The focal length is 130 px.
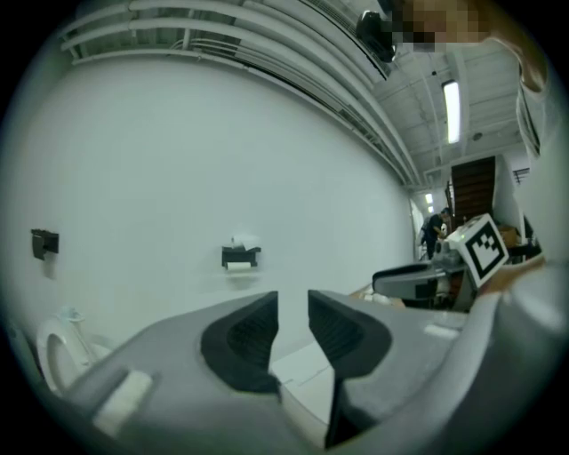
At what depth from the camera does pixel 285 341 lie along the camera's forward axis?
2.190ft

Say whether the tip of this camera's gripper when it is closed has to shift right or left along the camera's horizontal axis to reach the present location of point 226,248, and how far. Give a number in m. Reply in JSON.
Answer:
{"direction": "left", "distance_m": 0.267}

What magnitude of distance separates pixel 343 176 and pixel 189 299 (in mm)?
1480

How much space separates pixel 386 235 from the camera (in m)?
1.65

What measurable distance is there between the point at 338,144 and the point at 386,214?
124.7 centimetres

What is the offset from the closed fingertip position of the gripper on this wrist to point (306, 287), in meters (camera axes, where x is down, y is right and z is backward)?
(0.345, 0.115, -0.707)

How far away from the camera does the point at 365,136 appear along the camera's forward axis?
1.52 metres

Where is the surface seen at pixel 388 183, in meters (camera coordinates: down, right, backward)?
(-0.752, 1.780, -1.989)

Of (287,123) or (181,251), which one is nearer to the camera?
(181,251)

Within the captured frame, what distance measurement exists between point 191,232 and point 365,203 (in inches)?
63.33

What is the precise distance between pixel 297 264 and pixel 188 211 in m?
0.66

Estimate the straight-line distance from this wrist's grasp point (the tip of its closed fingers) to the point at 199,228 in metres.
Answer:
0.60

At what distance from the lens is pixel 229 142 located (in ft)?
2.19

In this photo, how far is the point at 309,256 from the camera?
0.87 metres

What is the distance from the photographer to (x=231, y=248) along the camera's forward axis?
1.809 feet

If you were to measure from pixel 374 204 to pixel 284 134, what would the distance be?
1369mm

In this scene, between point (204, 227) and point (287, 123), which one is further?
point (287, 123)

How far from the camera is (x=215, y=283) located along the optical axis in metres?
0.54

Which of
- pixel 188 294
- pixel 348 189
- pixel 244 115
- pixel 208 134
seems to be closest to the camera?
pixel 188 294

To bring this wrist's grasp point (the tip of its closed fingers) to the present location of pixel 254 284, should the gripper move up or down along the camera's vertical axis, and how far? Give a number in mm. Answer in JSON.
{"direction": "down", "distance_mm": 249}

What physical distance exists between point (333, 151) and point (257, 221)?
3.536ft

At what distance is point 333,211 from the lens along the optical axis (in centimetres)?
106.4

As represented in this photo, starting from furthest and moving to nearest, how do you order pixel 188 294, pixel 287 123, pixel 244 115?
pixel 287 123, pixel 244 115, pixel 188 294

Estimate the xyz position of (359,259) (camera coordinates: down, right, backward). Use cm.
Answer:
(33.2, 70.5, -119.5)

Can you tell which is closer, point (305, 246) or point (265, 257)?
point (265, 257)

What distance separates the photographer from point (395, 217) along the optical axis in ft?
6.47

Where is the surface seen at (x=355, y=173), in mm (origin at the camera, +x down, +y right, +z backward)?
(-590, 765, -1363)
